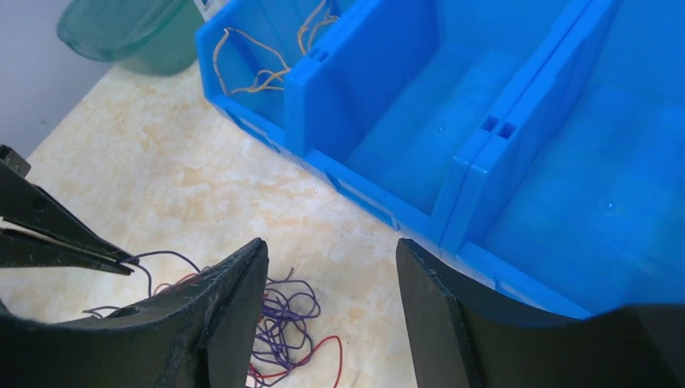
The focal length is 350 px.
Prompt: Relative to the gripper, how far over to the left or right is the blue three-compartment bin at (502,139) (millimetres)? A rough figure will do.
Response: 96 mm right

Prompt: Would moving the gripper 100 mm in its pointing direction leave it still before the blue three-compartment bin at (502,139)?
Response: nope

